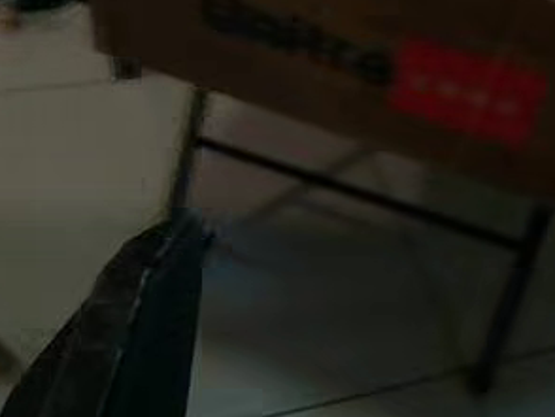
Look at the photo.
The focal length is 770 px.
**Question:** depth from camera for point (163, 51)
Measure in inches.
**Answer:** 23.0

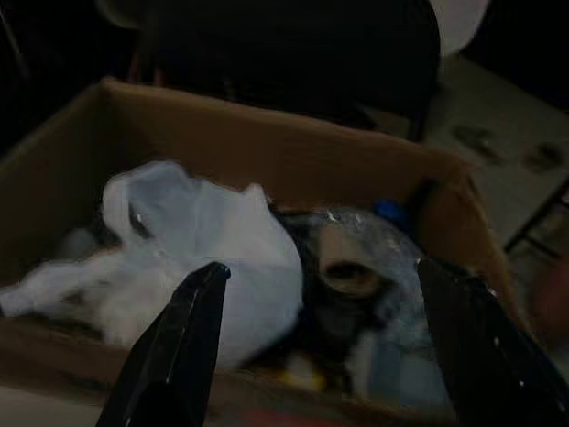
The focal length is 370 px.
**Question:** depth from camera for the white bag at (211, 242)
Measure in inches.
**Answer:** 13.1

